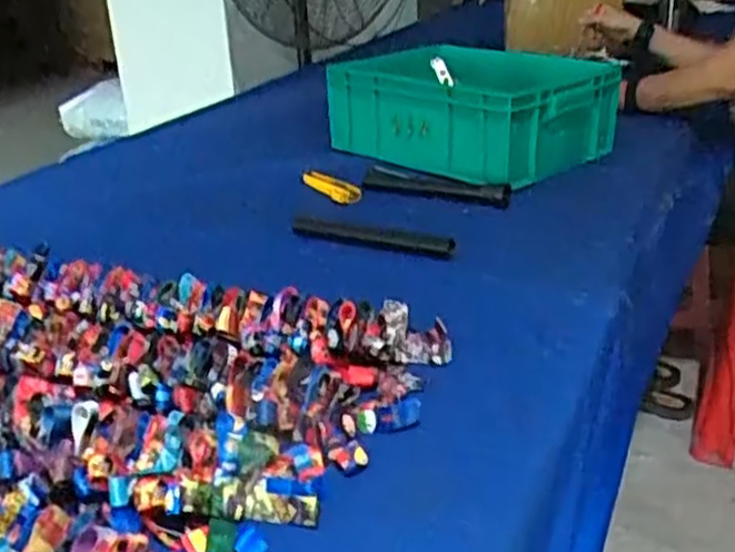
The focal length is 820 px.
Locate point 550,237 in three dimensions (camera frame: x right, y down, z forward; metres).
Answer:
(0.278, -0.058, 1.240)

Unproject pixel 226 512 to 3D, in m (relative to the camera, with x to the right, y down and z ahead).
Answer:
(-0.101, 0.169, 0.584)

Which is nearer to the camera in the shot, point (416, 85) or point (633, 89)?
point (416, 85)

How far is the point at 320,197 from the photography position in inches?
49.26

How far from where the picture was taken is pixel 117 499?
585 millimetres

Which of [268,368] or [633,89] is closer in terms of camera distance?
[268,368]

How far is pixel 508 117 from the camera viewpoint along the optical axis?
1168 millimetres

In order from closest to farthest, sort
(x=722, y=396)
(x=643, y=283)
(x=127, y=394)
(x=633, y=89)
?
(x=127, y=394)
(x=643, y=283)
(x=633, y=89)
(x=722, y=396)

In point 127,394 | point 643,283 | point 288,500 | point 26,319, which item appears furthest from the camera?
point 643,283

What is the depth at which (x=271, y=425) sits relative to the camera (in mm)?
634

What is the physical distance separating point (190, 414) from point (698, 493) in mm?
1293

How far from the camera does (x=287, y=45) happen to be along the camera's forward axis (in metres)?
2.218

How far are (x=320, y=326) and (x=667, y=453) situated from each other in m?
1.199

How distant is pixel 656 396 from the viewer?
1960 millimetres

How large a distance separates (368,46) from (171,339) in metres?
1.832

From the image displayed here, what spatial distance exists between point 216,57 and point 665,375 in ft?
4.816

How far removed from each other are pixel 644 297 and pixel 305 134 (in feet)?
2.141

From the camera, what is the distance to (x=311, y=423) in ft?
2.076

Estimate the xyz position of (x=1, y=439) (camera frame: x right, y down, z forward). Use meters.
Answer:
(-0.279, 0.124, 0.623)

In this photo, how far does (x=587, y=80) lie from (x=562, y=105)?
0.253 ft

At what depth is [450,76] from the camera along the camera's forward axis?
1.448 meters

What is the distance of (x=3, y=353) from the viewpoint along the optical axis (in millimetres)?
764

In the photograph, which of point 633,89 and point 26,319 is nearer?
point 26,319
